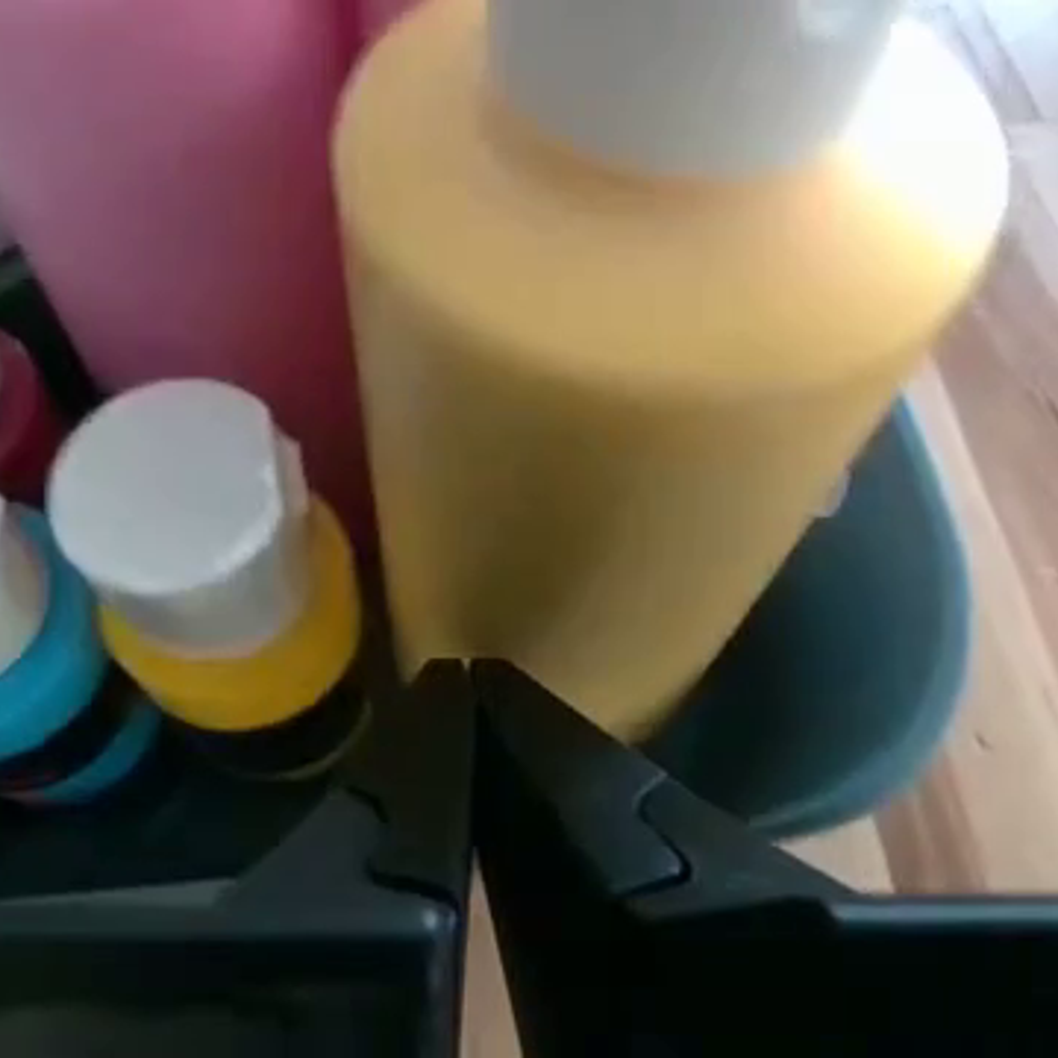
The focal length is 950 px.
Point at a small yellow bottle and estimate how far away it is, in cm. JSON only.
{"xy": [201, 539], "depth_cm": 10.3}
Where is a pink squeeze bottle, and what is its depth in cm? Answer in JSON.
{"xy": [142, 107], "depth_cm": 9.8}
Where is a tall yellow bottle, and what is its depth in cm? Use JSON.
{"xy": [671, 186], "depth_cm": 6.3}
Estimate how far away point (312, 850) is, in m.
0.06
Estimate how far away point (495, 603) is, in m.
0.10
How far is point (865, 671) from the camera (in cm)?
12.2
